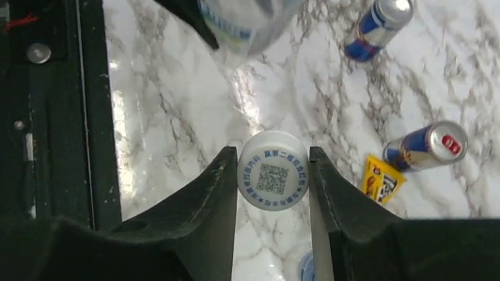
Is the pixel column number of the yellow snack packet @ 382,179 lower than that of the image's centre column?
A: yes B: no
B
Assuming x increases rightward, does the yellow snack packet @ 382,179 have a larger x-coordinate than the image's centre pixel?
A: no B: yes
B
